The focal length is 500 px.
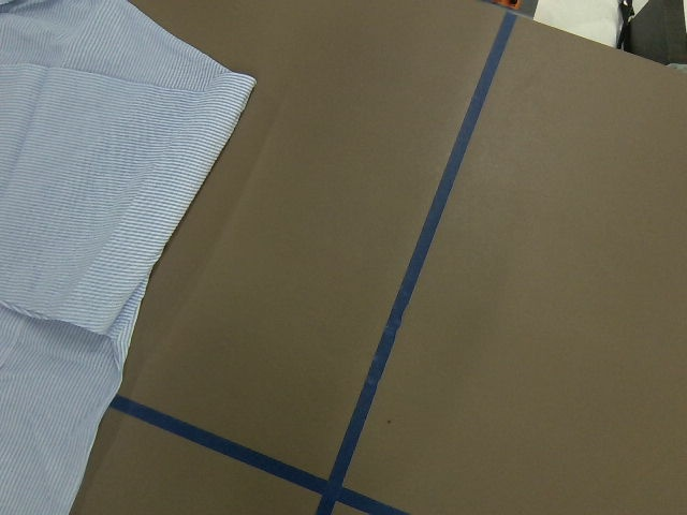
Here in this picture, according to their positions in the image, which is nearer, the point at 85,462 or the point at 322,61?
the point at 85,462

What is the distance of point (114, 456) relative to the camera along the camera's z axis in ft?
1.12

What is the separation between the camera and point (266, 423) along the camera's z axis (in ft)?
1.14

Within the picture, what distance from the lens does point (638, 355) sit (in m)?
0.36

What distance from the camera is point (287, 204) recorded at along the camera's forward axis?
38.0 cm

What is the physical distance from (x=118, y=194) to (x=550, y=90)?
0.35 metres

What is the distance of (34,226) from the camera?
37.3 centimetres

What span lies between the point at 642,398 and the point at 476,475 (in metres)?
0.13

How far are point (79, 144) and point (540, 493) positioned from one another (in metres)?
0.43

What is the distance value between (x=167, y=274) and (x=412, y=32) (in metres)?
0.28

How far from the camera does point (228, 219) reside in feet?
1.24

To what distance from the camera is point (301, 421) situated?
0.35 meters

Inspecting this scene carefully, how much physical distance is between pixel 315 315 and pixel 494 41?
27.0 cm

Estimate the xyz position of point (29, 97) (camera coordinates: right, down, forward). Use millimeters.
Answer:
(-251, -127, 394)

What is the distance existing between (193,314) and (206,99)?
165 millimetres

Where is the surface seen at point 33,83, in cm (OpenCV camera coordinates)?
(-24.9, -13.9, 39.6)

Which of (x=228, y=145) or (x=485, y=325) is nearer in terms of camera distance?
(x=485, y=325)

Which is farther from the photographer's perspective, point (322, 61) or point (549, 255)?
point (322, 61)

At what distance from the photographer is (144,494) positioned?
0.34 m

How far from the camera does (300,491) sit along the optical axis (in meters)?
0.34

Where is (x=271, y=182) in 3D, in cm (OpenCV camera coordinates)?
(-5.7, -5.6, 38.4)
